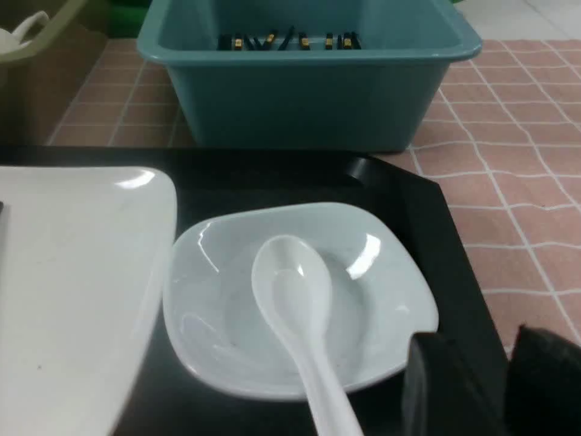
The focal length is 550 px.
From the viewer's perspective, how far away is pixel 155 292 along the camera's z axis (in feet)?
0.944

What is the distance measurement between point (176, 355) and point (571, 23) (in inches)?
25.99

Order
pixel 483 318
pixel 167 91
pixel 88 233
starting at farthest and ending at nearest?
pixel 167 91, pixel 88 233, pixel 483 318

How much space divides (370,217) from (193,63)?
0.491 ft

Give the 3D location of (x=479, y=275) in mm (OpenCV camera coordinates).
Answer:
(114, 35, 334)

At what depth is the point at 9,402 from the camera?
243 millimetres

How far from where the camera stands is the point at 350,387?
0.757 feet

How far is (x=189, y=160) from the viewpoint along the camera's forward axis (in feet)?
1.313

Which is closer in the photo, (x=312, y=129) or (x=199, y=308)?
(x=199, y=308)

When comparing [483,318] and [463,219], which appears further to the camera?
[463,219]

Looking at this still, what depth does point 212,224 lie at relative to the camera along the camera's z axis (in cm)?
30.5

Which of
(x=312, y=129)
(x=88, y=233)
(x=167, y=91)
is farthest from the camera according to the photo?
(x=167, y=91)

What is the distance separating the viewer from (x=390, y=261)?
29.4cm

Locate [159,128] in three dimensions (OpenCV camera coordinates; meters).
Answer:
(-0.109, -0.074, 0.455)

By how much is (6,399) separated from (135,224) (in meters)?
0.123

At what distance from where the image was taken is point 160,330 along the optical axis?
0.276 metres

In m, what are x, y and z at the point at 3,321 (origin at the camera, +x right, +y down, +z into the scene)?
(-0.147, 0.053, 0.278)

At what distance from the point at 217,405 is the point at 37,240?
0.524 ft

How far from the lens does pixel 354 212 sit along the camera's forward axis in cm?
31.3

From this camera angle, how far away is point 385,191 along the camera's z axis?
36.8 centimetres

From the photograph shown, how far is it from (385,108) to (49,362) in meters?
0.273

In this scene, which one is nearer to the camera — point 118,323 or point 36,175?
point 118,323

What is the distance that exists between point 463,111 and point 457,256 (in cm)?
24.2
